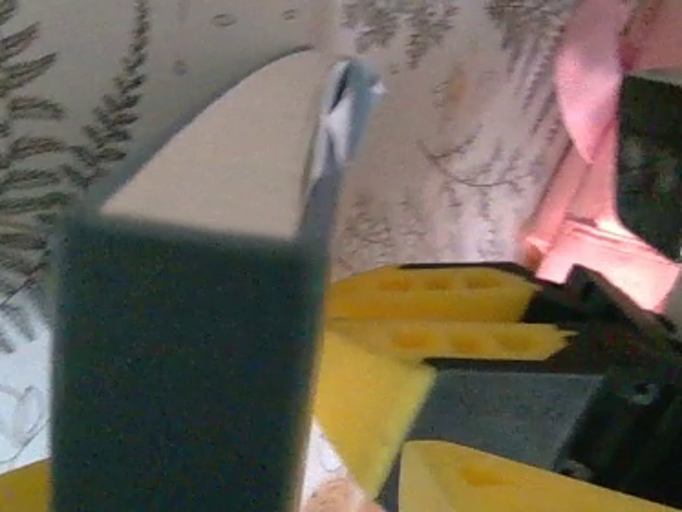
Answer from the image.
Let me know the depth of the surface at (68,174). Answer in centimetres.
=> Its depth is about 13.0 centimetres.
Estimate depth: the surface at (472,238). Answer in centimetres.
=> Its depth is about 29.3 centimetres.
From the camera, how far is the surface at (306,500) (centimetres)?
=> Looks like 25.4 centimetres.
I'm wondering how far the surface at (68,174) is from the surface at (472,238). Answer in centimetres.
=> About 19.4 centimetres.
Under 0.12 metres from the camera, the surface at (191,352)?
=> Yes
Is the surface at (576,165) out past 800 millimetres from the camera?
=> No
